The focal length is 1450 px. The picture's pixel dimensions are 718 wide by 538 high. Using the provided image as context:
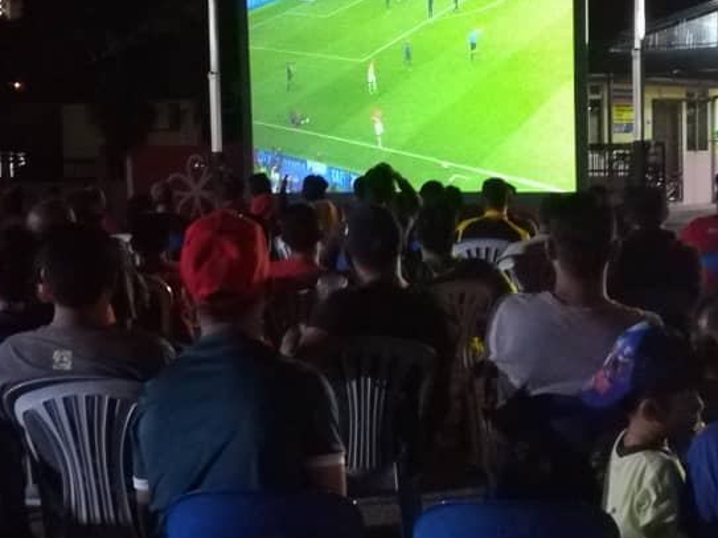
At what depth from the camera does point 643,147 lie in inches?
579

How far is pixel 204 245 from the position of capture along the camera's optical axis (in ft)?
12.0

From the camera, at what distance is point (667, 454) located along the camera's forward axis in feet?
10.0

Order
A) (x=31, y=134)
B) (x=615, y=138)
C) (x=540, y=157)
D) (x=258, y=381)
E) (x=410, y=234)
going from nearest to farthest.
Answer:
(x=258, y=381), (x=410, y=234), (x=540, y=157), (x=615, y=138), (x=31, y=134)

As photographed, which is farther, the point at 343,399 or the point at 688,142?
the point at 688,142

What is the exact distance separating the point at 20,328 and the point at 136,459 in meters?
1.61

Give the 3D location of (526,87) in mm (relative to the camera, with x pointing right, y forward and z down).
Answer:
(1814, 15551, -1958)

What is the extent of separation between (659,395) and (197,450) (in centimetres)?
108

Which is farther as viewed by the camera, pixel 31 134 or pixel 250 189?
pixel 31 134

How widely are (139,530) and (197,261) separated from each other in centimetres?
94

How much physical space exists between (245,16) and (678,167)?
14.5 m

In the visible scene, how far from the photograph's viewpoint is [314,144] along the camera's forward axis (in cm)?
1731

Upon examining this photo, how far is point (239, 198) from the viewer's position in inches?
387

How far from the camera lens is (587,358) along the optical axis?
443cm

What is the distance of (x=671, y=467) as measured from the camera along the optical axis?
300 cm

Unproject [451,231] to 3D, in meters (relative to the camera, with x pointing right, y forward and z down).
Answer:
(0.47, 7.32, -0.19)

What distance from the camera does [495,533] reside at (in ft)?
9.59

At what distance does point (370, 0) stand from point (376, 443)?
12034 millimetres

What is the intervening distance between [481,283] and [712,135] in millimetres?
25439

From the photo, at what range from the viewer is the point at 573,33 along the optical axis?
15.1 metres

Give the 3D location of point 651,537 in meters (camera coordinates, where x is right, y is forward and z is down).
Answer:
(0.61, 3.01, 0.56)

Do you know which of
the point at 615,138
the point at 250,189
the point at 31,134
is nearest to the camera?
the point at 250,189

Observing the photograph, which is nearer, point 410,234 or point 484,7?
point 410,234
